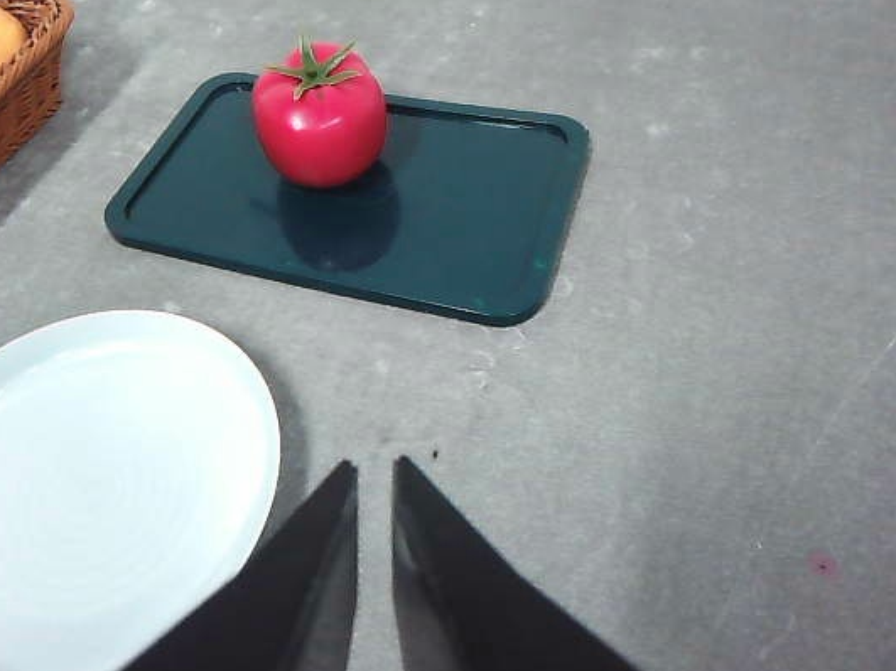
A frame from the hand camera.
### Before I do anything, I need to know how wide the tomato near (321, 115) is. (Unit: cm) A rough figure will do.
roughly 7 centimetres

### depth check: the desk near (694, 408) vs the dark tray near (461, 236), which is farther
The dark tray is the farther one.

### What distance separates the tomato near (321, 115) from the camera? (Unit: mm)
That's 412 millimetres.

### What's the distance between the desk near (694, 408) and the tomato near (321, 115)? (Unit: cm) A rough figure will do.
24 centimetres or so.

